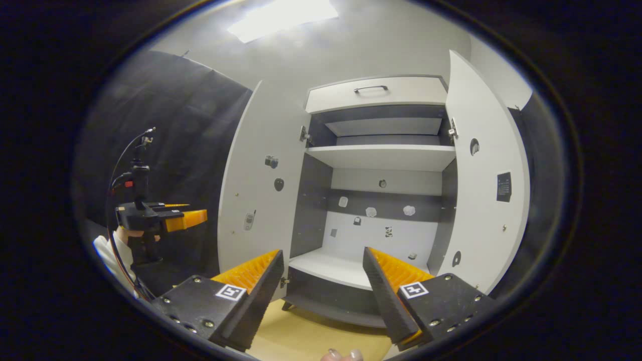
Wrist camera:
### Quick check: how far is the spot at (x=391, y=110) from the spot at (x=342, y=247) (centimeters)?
About 69.4 centimeters.

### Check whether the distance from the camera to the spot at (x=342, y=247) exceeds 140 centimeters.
no

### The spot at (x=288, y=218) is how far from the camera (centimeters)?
48.3 centimeters or so.

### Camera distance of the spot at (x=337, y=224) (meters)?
About 0.751 meters.

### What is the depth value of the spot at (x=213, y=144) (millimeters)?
Approximately 689 millimeters.

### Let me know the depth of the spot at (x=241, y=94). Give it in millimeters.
I'd estimate 760 millimeters.

